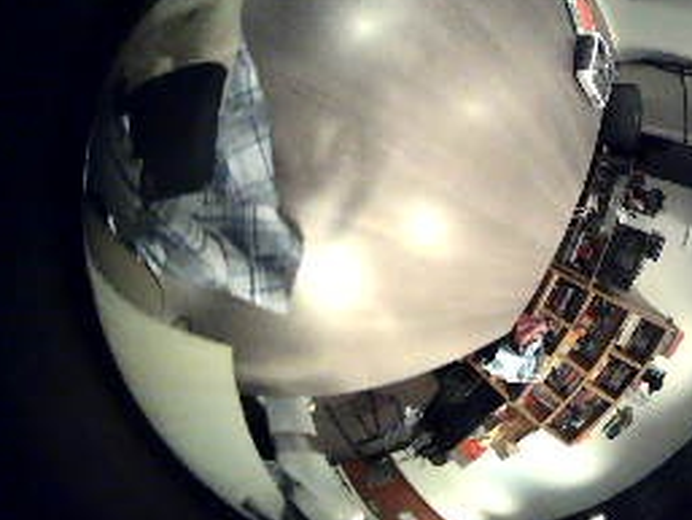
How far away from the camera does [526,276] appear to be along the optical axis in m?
0.34

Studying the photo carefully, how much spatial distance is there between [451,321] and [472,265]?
119 millimetres

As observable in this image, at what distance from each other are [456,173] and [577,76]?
398mm

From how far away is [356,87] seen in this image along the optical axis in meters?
0.14

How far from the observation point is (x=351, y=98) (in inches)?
5.81

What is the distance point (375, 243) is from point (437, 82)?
18.6 centimetres

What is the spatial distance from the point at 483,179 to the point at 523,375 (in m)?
1.46

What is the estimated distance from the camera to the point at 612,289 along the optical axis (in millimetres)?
726

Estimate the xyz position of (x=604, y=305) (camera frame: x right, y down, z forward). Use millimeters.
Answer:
(2005, 621, 778)

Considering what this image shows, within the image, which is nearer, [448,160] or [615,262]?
[448,160]

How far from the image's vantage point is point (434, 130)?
16.7cm

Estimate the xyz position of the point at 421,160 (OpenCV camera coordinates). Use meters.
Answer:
(0.071, -0.102, 0.182)

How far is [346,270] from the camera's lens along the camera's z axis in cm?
23.4

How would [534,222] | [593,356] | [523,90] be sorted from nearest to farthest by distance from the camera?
[523,90] → [534,222] → [593,356]

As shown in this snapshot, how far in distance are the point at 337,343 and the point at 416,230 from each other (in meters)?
0.19

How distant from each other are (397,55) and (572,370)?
2.41 meters

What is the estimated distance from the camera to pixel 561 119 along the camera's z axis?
156mm

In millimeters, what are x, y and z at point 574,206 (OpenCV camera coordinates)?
(574, -108, 278)

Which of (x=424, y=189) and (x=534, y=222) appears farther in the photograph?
(x=534, y=222)

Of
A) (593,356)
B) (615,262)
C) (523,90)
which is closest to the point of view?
(523,90)

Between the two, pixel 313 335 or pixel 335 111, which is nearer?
pixel 335 111

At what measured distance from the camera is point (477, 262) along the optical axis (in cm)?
27.5

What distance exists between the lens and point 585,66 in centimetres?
6.3
